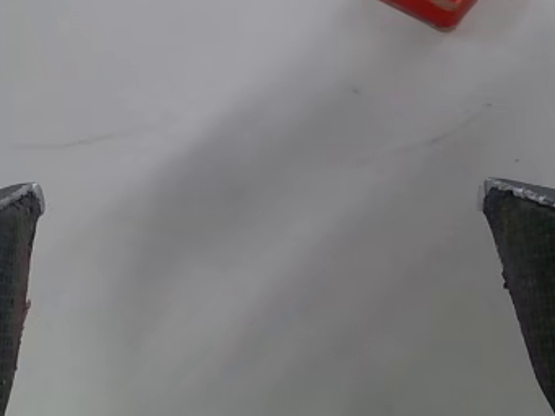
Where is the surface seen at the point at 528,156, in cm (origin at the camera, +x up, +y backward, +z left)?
(1.2, -15.0, -5.6)

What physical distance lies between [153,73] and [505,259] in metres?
0.108

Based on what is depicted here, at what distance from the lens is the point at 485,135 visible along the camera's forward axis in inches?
6.05

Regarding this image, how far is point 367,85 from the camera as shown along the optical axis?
163 millimetres

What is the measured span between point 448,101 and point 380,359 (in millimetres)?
65

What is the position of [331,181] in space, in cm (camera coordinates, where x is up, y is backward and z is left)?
(0.7, -15.4, -1.2)

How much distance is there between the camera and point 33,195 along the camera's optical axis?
0.304ft

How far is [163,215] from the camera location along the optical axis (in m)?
0.156

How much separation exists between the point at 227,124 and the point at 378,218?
1.79 inches

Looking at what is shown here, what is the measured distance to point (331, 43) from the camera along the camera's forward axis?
16.9cm

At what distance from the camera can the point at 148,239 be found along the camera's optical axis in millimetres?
154

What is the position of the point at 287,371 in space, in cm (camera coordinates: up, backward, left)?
(-3.4, -13.8, -0.2)

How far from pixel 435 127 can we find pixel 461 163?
1.1 centimetres

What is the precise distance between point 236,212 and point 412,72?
0.186 feet

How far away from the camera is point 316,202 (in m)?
0.153

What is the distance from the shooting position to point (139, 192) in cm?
15.9

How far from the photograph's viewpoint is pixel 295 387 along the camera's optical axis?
0.136 m
